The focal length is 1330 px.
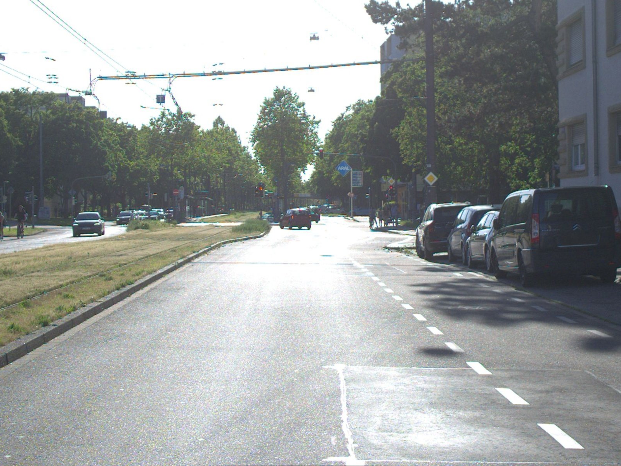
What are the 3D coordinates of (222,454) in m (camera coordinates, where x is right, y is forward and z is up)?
(-0.57, 8.57, -1.42)

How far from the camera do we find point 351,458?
8407 millimetres

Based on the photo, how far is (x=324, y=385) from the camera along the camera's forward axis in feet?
39.1

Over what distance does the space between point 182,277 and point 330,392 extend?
18.4 meters

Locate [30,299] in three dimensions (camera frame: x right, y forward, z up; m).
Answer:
(-4.15, 19.72, -0.98)

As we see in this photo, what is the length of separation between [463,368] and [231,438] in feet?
15.6

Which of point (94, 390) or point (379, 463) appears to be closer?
point (379, 463)

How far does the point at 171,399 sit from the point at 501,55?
145ft

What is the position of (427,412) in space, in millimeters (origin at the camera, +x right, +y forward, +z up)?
(919, 10453, -1396)

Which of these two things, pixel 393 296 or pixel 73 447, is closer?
pixel 73 447

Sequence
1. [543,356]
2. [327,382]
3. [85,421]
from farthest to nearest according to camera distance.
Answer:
[543,356] → [327,382] → [85,421]

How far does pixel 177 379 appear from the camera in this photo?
12.3 meters

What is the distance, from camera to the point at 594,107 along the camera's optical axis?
130 feet

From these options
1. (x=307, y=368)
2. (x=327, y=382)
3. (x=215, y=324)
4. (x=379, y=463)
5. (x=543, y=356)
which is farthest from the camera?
(x=215, y=324)

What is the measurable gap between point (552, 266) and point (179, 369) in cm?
1346

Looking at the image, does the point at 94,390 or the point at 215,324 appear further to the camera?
the point at 215,324

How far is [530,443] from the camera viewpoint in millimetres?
9100

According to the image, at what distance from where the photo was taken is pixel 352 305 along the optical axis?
2145cm

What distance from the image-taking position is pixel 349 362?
1392 cm

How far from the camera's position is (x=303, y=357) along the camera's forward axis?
46.5 ft

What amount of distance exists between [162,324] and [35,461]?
955cm

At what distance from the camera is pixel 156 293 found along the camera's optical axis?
24.0m

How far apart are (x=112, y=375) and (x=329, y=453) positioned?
4.41m
